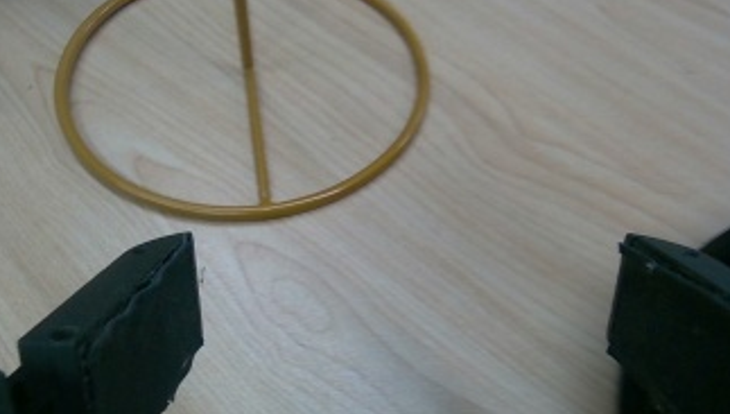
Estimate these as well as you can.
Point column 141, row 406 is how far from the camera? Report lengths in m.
Approximately 0.070 metres.
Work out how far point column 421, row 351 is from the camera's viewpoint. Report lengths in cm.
Approximately 15.6 centimetres.
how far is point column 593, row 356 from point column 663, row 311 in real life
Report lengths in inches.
Approximately 3.7 inches.
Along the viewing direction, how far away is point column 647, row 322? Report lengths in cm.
Approximately 7.9 centimetres.
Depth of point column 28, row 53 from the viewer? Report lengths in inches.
Approximately 8.5 inches.
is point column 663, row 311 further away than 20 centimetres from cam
No.
